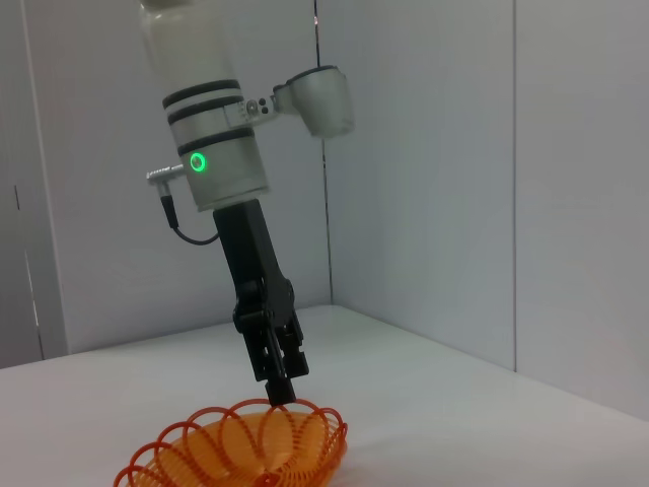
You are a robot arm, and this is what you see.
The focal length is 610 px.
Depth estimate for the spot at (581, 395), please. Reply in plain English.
In camera coordinates, the spot at (581, 395) has a depth of 58.1 cm.

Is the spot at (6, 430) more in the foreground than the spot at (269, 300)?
No

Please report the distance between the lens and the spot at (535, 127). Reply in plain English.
The depth of the spot at (535, 127) is 58.7 cm.

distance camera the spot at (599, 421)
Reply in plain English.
The spot at (599, 421) appears at a camera distance of 53.3 cm.

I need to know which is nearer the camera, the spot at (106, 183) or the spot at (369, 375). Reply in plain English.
Of the spot at (106, 183) and the spot at (369, 375), nearest the camera position is the spot at (369, 375).

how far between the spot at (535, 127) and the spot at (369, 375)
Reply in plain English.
As the crow flies, the spot at (535, 127) to the spot at (369, 375) is 30.8 cm.

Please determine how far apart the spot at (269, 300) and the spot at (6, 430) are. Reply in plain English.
Taking depth into account, the spot at (269, 300) and the spot at (6, 430) are 33.1 cm apart.

